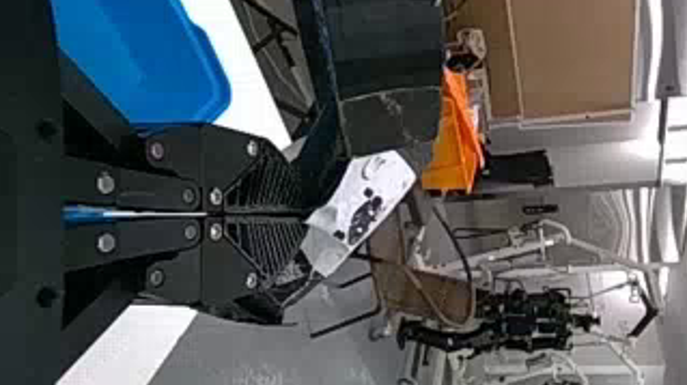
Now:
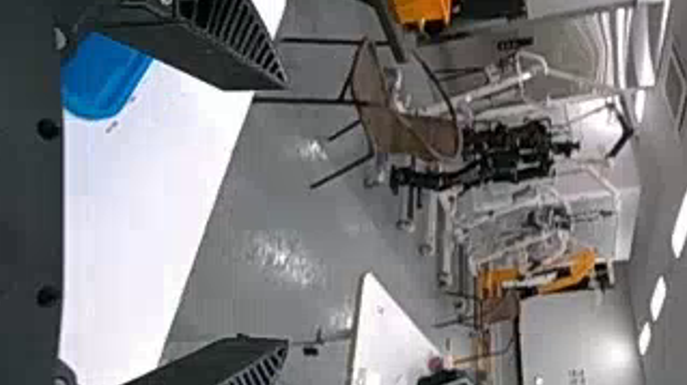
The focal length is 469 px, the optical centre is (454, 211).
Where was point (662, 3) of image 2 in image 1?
[685, 186]
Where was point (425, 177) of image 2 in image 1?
[434, 334]
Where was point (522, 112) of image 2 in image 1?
[543, 275]
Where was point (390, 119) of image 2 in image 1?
[403, 276]
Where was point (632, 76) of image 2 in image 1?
[656, 251]
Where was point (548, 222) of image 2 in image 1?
out of view
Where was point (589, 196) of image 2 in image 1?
[609, 372]
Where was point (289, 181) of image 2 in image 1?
[288, 328]
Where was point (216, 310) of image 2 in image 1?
out of view
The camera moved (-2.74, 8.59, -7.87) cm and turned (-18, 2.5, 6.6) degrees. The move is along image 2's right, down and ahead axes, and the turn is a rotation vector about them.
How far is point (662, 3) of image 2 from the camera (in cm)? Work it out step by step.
Same point in image 1: (685, 186)
Lens distortion: small
With the camera's turn undone = (685, 186) rotated by (18, -2.5, -6.6) degrees = (663, 5)
Parallax in y = 5 - 3 = 2 px, too small to triangulate
Estimated depth ≈ 470.8 cm
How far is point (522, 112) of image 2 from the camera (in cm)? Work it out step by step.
Same point in image 1: (543, 275)
Lens distortion: small
With the camera's turn undone = (543, 275) rotated by (18, -2.5, -6.6) degrees = (521, 117)
Parallax in y = 117 - 112 = 5 px, too small to triangulate
Estimated depth ≈ 492.7 cm
